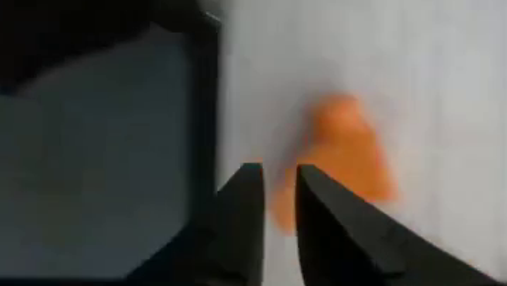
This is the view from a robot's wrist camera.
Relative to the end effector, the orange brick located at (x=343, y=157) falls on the right.
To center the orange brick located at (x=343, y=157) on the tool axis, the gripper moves 4 centimetres right and 5 centimetres down.
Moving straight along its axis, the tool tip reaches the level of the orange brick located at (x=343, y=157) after 11 centimetres.
